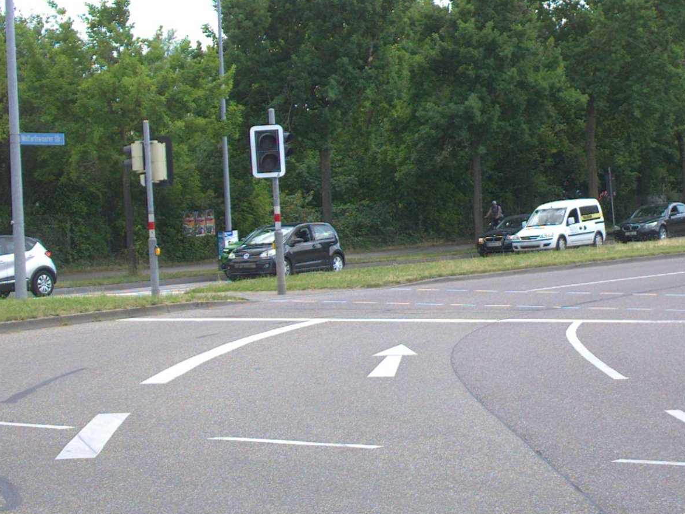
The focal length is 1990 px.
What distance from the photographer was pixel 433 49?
73.3m

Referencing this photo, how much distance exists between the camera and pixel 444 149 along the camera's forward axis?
2822 inches

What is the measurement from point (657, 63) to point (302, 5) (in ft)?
66.4

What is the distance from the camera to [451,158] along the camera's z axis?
257 feet

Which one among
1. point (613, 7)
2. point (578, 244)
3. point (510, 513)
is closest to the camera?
point (510, 513)

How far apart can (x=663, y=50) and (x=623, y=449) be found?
66.4m

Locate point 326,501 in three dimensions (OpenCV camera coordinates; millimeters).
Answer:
(-82, 1268, 10441)

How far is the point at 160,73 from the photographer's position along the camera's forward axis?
53.5 metres

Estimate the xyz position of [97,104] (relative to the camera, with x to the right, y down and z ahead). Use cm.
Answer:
(-669, -415, 5477)

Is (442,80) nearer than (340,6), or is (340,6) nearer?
(340,6)

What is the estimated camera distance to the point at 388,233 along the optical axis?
76674 millimetres

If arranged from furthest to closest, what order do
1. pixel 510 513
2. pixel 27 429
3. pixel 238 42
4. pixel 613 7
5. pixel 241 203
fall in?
pixel 613 7 > pixel 241 203 > pixel 238 42 > pixel 27 429 > pixel 510 513

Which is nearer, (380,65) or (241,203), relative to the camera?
(380,65)

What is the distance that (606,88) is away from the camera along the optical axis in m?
77.1

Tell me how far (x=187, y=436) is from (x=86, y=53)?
4417cm

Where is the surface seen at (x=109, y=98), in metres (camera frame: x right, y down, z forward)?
(-6.39, -4.32, 54.85)

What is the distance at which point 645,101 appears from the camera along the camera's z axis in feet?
253

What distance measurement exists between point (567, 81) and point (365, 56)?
13.1 meters

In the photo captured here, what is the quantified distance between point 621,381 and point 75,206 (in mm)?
46874

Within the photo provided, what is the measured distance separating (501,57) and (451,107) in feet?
9.04

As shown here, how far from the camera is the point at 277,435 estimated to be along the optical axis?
45.2ft

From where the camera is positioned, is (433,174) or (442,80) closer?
(442,80)

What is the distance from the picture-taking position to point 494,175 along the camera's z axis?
7348cm
